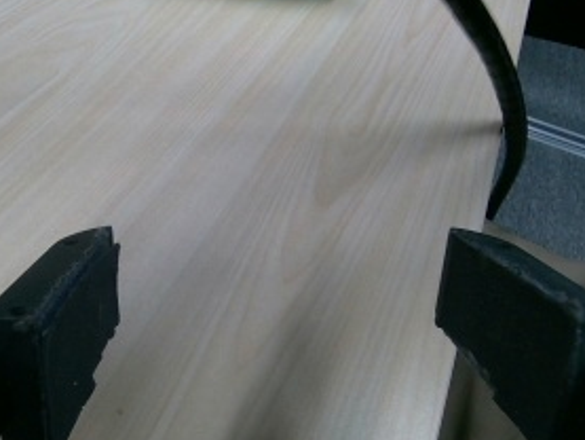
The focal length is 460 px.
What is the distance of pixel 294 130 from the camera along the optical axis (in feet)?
0.77

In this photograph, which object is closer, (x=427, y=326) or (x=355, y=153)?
(x=427, y=326)

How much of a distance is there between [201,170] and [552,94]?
144.6 cm

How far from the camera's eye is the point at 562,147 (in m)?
1.26

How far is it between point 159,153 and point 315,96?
0.304 ft

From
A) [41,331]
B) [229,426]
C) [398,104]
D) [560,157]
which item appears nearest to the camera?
[41,331]

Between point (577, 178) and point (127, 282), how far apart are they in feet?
4.20

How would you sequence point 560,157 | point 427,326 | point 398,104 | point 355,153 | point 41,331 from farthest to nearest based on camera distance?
point 560,157, point 398,104, point 355,153, point 427,326, point 41,331

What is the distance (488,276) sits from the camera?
0.286ft

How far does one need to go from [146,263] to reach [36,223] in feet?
0.17

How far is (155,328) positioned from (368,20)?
0.25m

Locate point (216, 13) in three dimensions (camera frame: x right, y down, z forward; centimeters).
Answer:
(-4.9, -13.2, 29.0)

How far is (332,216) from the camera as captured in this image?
203 mm

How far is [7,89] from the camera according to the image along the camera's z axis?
0.727 ft

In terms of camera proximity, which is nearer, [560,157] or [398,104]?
[398,104]

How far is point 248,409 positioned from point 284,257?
6.2 cm

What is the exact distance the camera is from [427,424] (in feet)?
0.51

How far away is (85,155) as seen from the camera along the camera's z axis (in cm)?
20.3

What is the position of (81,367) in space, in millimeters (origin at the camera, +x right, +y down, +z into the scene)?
(-38, 26, 77)

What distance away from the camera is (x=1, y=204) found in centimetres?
18.0

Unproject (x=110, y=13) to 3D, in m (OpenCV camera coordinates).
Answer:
(-0.114, -0.129, 0.275)

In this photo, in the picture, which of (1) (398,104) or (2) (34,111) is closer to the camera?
(2) (34,111)

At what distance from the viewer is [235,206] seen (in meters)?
0.20
